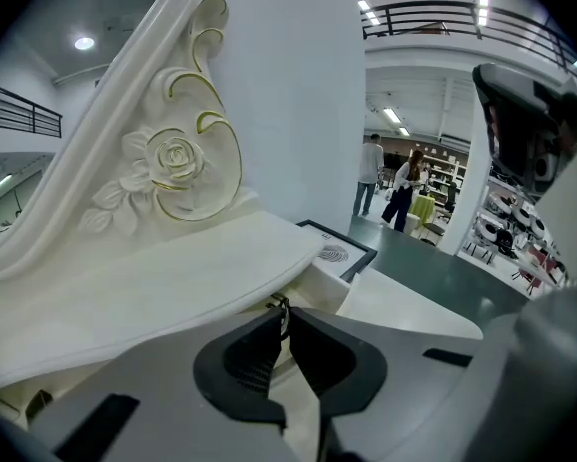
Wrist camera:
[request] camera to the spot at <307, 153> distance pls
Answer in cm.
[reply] 33.8 cm.
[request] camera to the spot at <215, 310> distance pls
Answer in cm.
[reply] 9.8 cm.
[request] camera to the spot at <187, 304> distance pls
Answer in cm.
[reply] 9.8 cm.
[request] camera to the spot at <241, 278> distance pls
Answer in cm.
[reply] 12.8 cm.
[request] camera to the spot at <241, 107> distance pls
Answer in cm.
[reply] 19.3 cm.
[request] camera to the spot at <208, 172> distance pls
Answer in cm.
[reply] 16.5 cm.
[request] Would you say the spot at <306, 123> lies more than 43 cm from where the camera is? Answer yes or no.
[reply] No.
